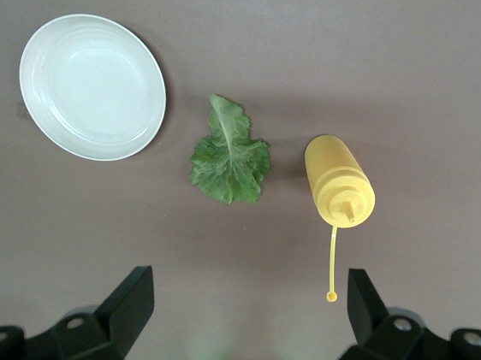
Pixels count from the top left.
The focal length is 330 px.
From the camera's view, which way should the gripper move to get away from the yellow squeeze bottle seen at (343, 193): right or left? Left.
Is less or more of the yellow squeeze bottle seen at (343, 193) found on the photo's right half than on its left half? More.
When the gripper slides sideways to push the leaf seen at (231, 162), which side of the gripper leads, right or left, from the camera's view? Left.
